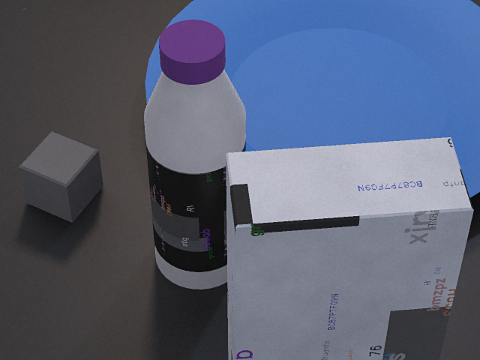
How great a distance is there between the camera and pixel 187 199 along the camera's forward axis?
56.1 cm

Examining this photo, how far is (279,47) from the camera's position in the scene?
0.740m

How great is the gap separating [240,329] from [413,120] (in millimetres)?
266

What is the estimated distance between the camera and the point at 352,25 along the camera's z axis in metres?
0.754

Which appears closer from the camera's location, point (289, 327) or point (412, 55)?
point (289, 327)

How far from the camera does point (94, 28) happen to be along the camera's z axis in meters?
0.759

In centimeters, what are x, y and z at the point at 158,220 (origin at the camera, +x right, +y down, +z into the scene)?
(-4.2, 2.0, 58.7)

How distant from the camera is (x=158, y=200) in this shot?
57.5 cm

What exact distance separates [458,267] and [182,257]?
0.602 ft

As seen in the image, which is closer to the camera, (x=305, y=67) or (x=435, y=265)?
(x=435, y=265)

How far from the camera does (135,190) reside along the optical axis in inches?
26.06

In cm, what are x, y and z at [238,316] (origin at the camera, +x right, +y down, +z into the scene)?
(-0.1, 5.5, 46.4)

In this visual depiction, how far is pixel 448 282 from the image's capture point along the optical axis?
46.1cm

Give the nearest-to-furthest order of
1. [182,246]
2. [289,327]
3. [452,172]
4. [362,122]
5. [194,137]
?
1. [452,172]
2. [289,327]
3. [194,137]
4. [182,246]
5. [362,122]

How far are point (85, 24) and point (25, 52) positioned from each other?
0.046 meters

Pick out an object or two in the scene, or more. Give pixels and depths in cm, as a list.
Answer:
- cube [61, 176]: 62.6 cm

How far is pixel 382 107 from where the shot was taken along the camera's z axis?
0.703 metres

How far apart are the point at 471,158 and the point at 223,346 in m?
0.186
